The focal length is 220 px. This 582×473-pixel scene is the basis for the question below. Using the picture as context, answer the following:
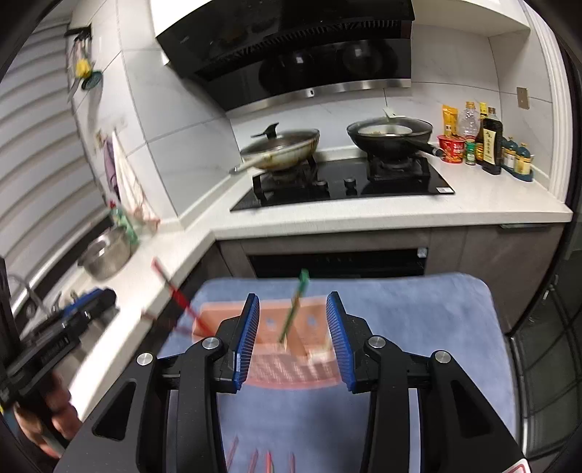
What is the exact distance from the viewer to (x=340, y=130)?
963 mm

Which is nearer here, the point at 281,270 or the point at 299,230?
the point at 299,230

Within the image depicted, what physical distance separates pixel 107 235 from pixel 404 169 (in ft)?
4.000

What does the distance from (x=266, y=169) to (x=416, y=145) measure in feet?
1.688

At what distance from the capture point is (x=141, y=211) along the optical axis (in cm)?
70.4

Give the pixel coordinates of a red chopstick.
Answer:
[178,294]

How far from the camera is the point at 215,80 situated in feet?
2.500

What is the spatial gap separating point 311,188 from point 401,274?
0.422 meters

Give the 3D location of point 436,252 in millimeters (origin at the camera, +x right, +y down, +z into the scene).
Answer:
(430, 23, 577)

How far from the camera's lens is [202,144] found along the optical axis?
2.828 feet

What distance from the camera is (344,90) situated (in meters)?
0.792

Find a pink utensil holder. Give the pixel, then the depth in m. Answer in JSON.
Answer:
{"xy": [287, 348], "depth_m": 0.228}

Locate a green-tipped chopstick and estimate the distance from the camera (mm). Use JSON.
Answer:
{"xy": [294, 310], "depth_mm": 262}

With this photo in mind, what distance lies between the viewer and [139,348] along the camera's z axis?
0.419 meters

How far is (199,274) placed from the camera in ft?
2.197

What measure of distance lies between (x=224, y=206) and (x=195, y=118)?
42.7cm

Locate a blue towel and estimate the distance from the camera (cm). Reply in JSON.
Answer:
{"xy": [419, 327], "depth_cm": 33.2}

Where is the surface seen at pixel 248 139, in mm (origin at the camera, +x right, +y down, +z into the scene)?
(-237, -562, 1103)

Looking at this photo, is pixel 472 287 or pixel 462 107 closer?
pixel 472 287

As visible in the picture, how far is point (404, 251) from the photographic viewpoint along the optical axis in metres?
0.608
